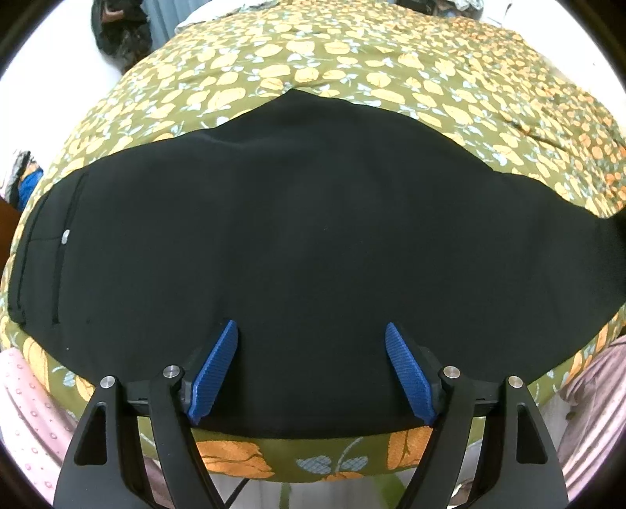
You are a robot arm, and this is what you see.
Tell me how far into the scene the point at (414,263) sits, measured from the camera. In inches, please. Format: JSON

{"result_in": 5.4}

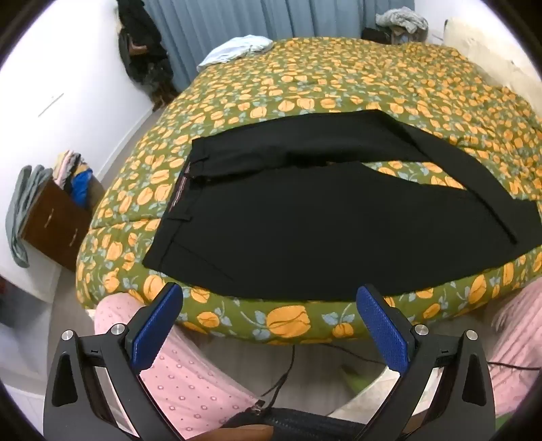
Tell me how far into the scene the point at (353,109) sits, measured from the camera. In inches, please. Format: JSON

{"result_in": 18.1}

